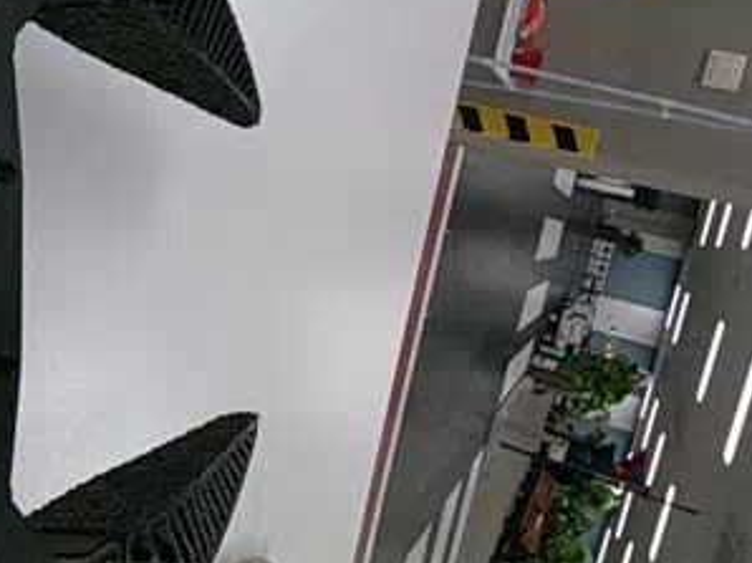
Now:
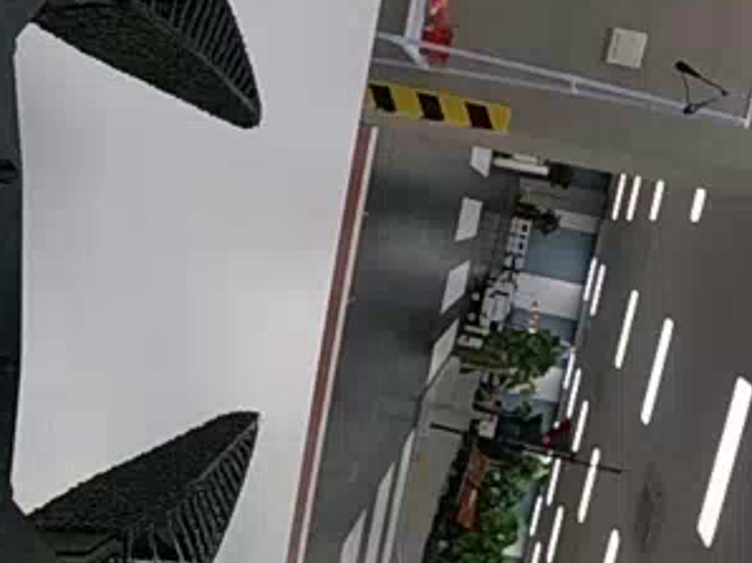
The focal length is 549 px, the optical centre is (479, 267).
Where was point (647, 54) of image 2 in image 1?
[746, 77]
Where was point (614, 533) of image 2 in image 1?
out of view
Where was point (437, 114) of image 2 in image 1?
[523, 135]
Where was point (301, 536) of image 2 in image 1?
[368, 543]
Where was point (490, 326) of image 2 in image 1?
[566, 349]
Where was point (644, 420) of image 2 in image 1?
[726, 460]
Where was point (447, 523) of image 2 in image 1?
[511, 546]
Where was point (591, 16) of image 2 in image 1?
[688, 38]
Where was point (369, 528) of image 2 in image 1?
[433, 544]
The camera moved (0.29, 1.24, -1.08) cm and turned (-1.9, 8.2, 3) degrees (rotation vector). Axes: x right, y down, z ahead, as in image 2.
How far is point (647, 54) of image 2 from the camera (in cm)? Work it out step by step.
Match in image 1: (746, 77)
Lens distortion: small
Without the rotation = (746, 77) rotated by (1.9, -8.2, -3) degrees = (647, 56)
Shift in y = 56 - 54 = 2 px, too small to triangulate
Depth by eye ≈ 193.5 cm
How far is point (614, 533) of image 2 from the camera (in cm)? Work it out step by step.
Match in image 1: out of view, so can't triangulate
Depth by eye ≈ 636.4 cm
